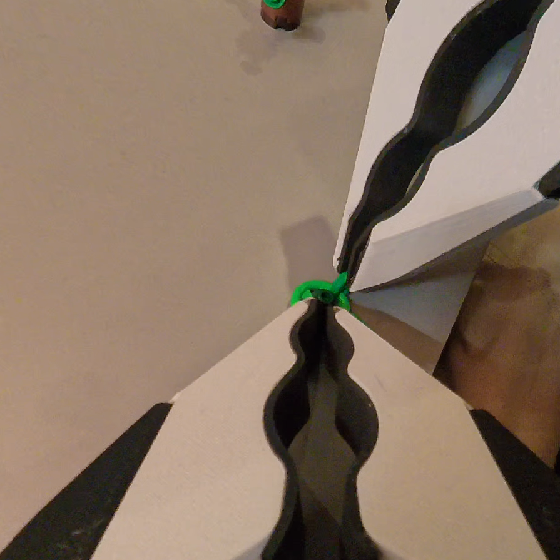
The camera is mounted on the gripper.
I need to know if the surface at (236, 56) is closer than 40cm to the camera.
yes
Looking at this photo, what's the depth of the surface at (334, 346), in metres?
about 0.123m
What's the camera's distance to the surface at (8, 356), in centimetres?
about 13.9cm
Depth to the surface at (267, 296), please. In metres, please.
about 0.160m
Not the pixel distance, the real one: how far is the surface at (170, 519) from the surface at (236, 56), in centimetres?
about 17.5cm
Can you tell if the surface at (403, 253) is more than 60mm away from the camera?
yes
